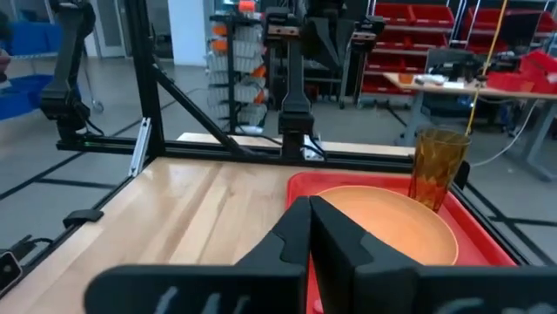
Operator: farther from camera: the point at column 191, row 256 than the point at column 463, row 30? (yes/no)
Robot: No.
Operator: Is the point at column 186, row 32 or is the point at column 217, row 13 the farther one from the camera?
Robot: The point at column 186, row 32.
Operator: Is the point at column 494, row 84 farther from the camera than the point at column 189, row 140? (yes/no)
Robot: Yes.
